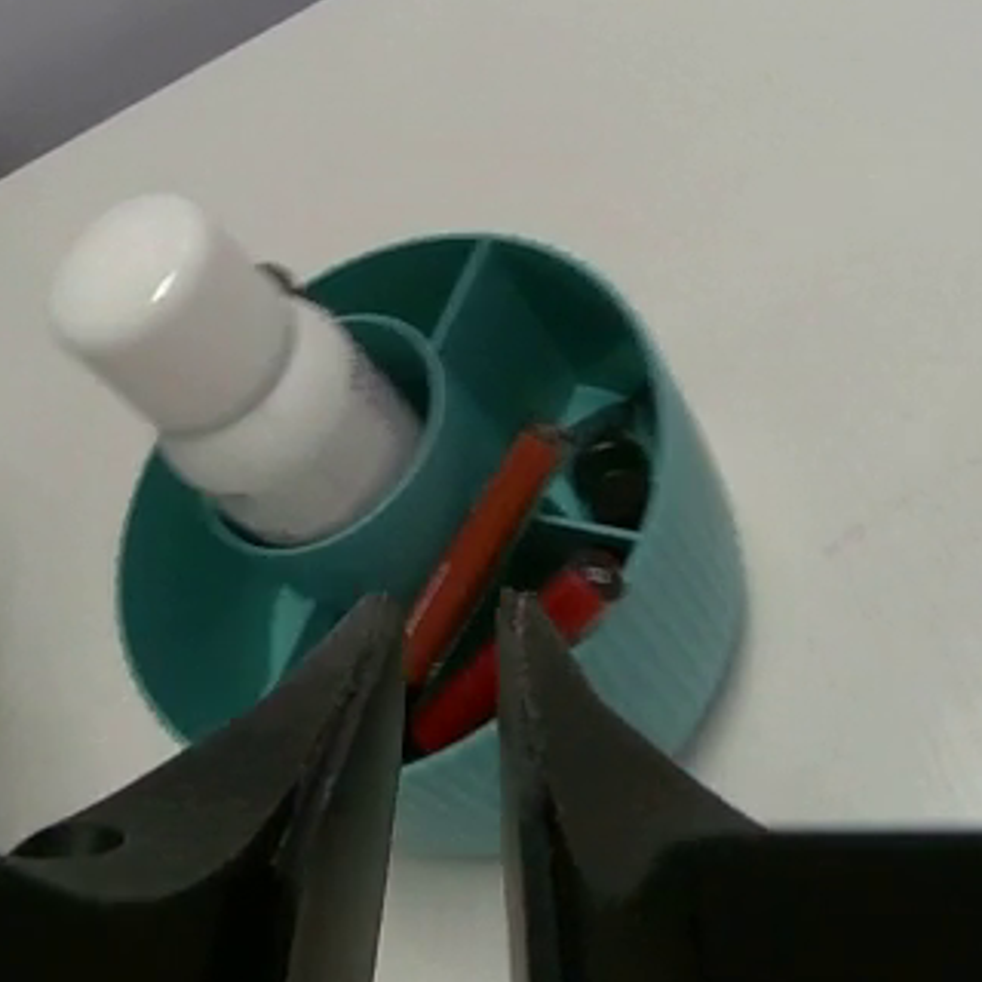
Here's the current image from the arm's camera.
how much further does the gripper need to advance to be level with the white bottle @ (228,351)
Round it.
0.07 meters

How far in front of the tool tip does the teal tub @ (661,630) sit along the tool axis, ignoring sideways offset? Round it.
0.06 meters

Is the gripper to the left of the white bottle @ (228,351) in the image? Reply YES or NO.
NO

